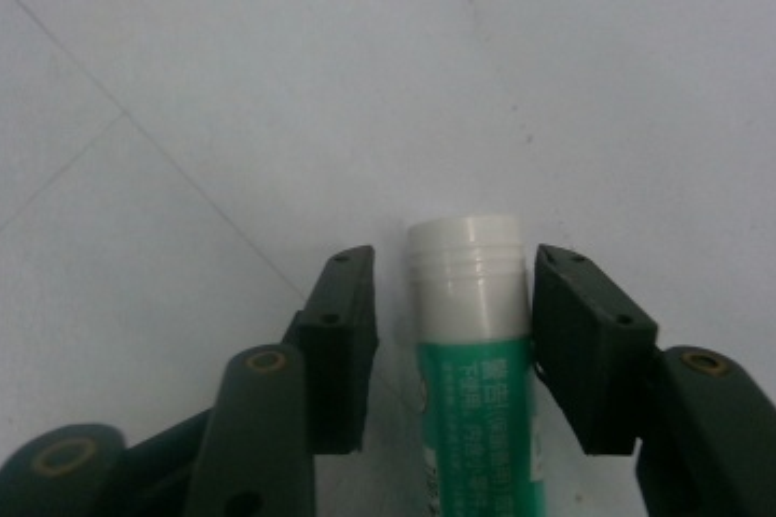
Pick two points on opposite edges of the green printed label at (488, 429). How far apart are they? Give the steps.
Real size ≈ 2.3 cm
Edge pixels: (423, 433), (535, 427)
Size in pixels = sqrt((535 - 423)^2 + (433 - 427)^2) = 112 px
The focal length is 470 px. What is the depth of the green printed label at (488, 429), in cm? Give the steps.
Distance from the camera = focal length * real size / size in pixels = 470 * 2.3 / 112 = 9.7 cm
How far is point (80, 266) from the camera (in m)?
0.123
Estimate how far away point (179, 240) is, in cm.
12.4
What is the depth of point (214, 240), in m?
0.124
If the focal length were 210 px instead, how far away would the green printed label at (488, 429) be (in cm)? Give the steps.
Distance from the camera = focal length * real size / size in pixels = 210 * 2.3 / 112 = 4.3 cm
